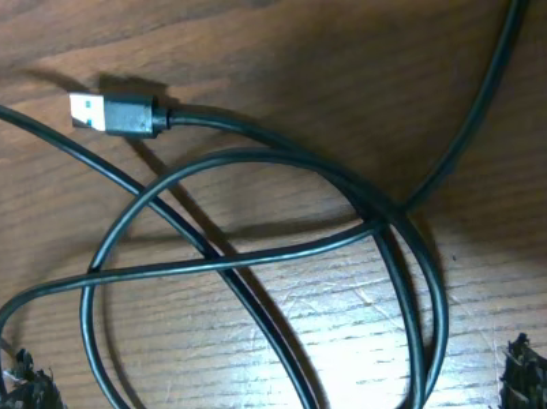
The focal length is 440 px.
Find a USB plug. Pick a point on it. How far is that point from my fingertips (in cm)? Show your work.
Where the fingertips would meet: pixel (269, 405), depth ≈ 9.5 cm
USB plug: pixel (130, 116), depth ≈ 15.1 cm
Forward = object depth - fingertip depth = 15.1 - 9.5 = 5.6 cm
Right of the fingertips ≈ -4.7 cm
Down from the fingertips ≈ -7.8 cm
Straight-line distance = sqrt(forward^2 + right^2 + down^2) = sqrt(5.6^2 + (-4.7)^2 + (-7.8)^2) = 10.7 cm
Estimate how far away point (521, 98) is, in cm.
12.6
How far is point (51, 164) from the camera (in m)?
0.175
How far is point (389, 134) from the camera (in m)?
0.138
